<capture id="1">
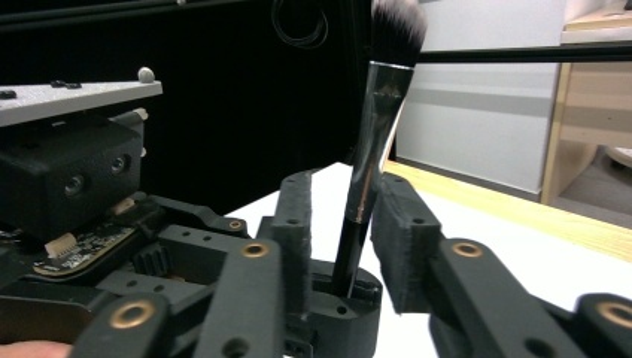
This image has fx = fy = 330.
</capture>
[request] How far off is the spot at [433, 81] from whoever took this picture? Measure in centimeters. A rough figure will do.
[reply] 157
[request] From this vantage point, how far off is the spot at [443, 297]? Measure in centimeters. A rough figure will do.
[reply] 6
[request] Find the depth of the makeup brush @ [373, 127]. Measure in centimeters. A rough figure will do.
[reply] 8
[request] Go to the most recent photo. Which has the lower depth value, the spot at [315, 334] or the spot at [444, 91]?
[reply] spot at [315, 334]
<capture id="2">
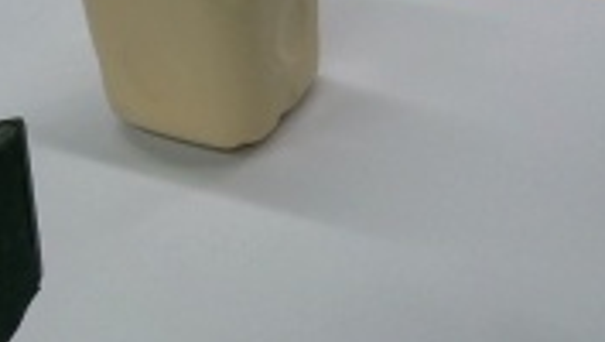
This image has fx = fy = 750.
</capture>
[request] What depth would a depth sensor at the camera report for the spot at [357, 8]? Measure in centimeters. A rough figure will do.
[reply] 42
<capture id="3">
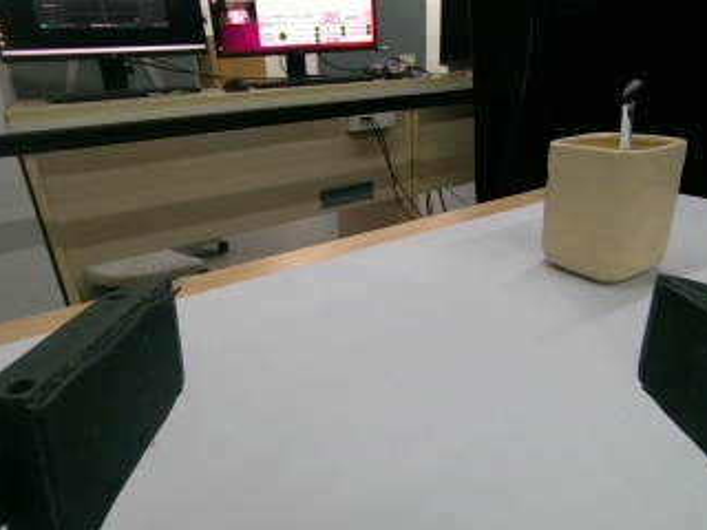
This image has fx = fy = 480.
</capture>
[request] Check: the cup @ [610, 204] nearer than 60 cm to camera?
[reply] yes
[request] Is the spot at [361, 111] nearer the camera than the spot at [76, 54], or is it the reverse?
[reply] spot at [361, 111]
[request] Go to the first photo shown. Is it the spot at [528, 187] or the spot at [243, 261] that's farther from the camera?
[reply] spot at [528, 187]
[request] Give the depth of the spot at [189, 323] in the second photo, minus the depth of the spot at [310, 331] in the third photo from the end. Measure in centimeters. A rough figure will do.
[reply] 16
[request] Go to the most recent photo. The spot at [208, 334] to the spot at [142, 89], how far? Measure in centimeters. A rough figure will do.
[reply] 145
